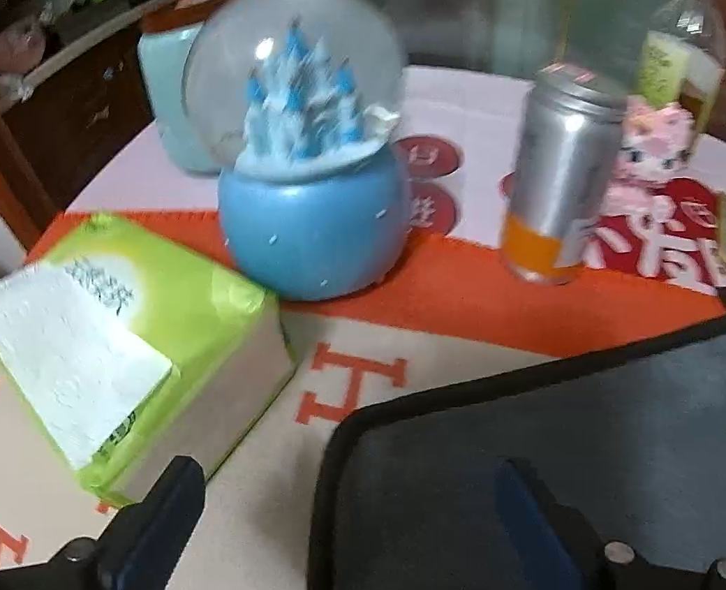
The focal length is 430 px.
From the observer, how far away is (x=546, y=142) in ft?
0.58

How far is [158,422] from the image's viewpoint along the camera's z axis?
0.13 meters

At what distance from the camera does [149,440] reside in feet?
0.41

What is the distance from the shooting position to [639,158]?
0.774 feet

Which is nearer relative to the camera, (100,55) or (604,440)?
(604,440)

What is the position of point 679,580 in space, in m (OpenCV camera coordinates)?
(0.065, 0.054, 0.054)

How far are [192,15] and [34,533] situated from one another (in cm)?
32.4

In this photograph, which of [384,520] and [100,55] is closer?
[384,520]

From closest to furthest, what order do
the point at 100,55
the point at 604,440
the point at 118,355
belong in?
the point at 118,355 → the point at 604,440 → the point at 100,55

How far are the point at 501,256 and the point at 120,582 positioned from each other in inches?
9.11

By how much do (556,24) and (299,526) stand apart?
0.55 m

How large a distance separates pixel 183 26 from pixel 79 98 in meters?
1.09

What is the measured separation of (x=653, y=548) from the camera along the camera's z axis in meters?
0.12

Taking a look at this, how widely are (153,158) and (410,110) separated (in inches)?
9.34

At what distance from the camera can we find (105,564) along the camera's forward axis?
5.9cm

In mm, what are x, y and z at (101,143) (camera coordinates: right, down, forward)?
(-783, -490, 1082)

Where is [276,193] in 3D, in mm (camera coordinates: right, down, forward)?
(-37, -45, 184)

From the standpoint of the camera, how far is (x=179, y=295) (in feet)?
0.50

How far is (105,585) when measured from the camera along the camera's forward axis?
0.181ft

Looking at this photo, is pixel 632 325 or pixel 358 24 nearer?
pixel 358 24

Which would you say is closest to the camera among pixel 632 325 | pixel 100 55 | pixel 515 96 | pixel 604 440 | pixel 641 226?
pixel 604 440

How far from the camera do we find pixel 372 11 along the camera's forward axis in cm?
16.2

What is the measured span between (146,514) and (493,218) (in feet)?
0.82
